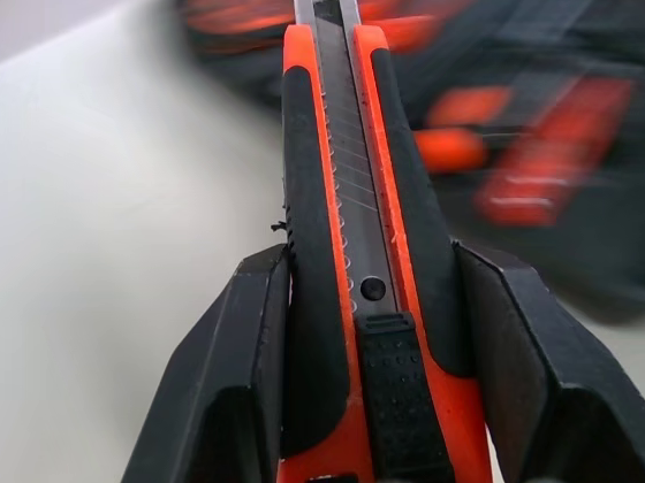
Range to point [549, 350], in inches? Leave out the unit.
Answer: 2.3
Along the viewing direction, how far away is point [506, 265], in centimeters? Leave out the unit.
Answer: 7.2
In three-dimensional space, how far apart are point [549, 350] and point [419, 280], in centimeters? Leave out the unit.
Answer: 2.9
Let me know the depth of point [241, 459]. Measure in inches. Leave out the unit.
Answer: 2.4
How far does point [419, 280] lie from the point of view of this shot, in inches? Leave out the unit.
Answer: 3.3
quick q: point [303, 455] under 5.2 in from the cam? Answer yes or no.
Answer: Yes
